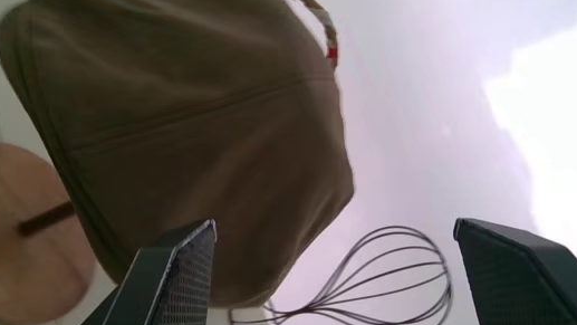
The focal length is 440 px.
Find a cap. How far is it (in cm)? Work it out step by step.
Pixel: (184, 110)
Edges: (66, 186), (324, 56)
Size in the image = √((324 − 66)² + (186 − 56)²) = 289 px
Real size ≈ 13.7 cm
Distance from the camera = focal length × real size / size in the image = 440 × 13.7 / 289 = 20.9 cm
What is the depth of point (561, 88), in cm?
62.1
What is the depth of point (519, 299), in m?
0.08
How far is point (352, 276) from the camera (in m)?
0.72
